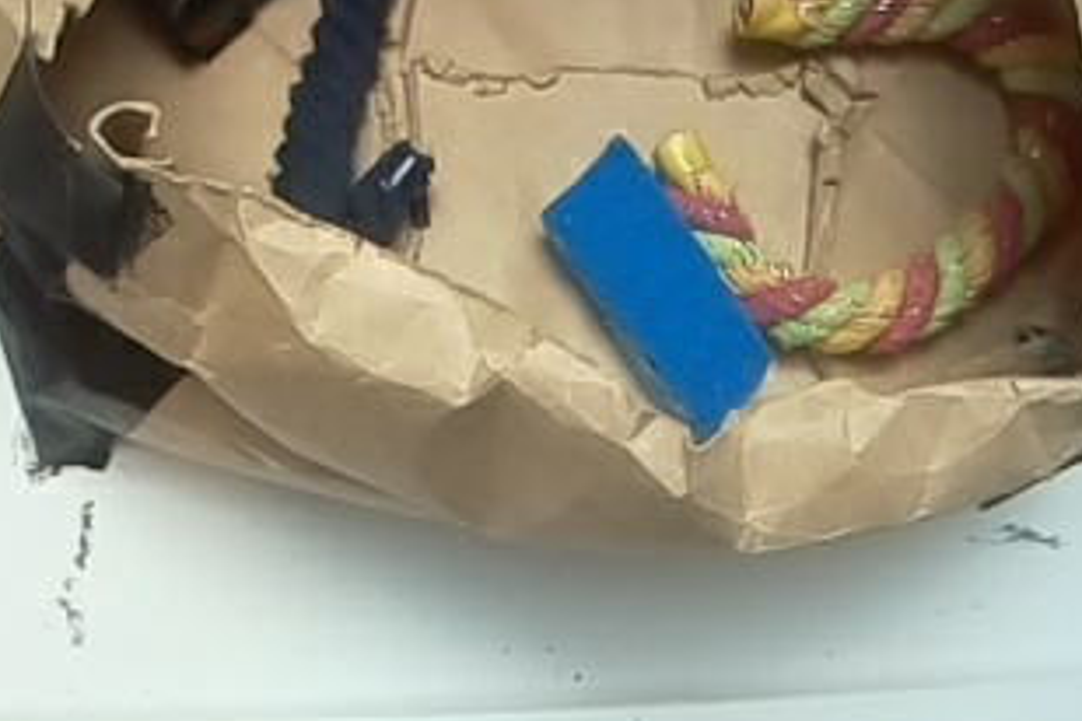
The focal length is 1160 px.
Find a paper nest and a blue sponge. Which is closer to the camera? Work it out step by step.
Paper nest: at (418, 372), depth ≈ 18.4 cm
Blue sponge: at (653, 288), depth ≈ 27.6 cm
Comparison: 18.4 < 27.6
Answer: paper nest
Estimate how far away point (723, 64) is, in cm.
30.0
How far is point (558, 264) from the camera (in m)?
0.30
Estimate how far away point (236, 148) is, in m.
0.30
